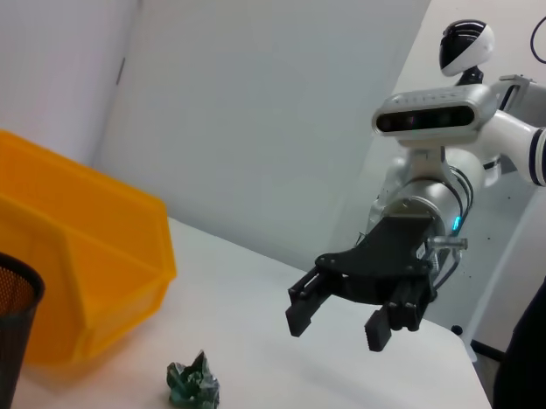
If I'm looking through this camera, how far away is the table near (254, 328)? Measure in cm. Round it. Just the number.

58

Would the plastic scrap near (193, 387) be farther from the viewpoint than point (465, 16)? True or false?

false

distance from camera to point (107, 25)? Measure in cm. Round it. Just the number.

73

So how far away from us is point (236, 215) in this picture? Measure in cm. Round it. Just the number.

85

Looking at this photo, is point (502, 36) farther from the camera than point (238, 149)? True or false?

true

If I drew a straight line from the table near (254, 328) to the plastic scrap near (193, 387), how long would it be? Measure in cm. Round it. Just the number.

18

